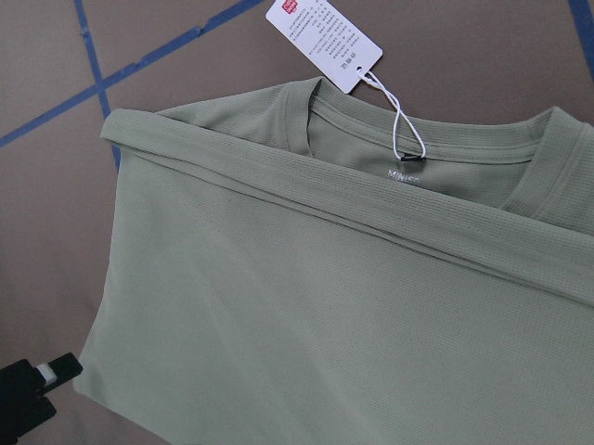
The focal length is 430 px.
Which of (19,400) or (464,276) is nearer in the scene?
(464,276)

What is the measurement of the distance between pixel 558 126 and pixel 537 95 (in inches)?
0.96

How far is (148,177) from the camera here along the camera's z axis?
0.403 m

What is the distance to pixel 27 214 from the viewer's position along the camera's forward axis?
47.2cm

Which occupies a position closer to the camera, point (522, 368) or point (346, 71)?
point (522, 368)

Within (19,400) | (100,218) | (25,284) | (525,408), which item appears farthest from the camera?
(25,284)

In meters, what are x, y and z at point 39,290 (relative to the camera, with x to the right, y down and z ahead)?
(-0.284, 0.077, 0.471)

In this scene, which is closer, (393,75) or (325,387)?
(393,75)

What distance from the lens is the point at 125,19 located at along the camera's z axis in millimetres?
401

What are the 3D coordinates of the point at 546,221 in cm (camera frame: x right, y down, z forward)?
(16.1, 0.0, 27.8)

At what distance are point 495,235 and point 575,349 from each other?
88 mm

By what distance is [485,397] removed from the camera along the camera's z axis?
296 mm

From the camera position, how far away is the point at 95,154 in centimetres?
42.8

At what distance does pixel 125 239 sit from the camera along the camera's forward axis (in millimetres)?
418

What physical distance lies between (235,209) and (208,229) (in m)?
0.033

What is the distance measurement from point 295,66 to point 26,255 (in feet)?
1.204

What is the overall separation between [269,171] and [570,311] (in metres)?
0.235

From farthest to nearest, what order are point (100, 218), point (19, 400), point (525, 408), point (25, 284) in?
point (25, 284), point (100, 218), point (19, 400), point (525, 408)

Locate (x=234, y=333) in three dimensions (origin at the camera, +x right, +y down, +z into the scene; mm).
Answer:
(-55, 98, 373)

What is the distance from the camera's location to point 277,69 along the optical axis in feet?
1.136

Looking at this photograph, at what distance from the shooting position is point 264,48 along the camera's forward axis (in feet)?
1.147

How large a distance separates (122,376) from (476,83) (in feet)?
1.339

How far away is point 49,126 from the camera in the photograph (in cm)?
44.9
